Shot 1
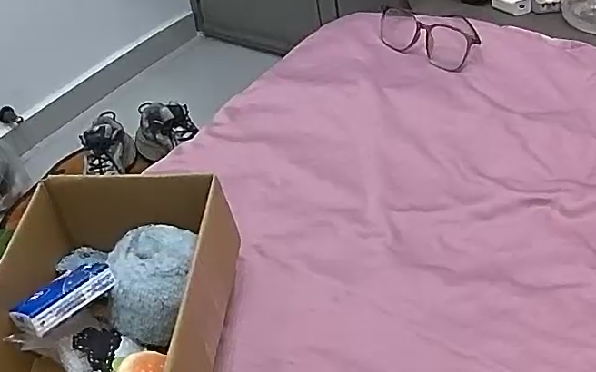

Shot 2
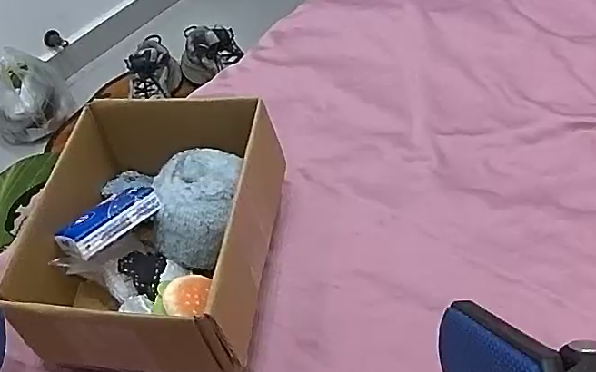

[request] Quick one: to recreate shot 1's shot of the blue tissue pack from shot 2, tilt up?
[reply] yes
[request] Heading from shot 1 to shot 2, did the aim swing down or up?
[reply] down
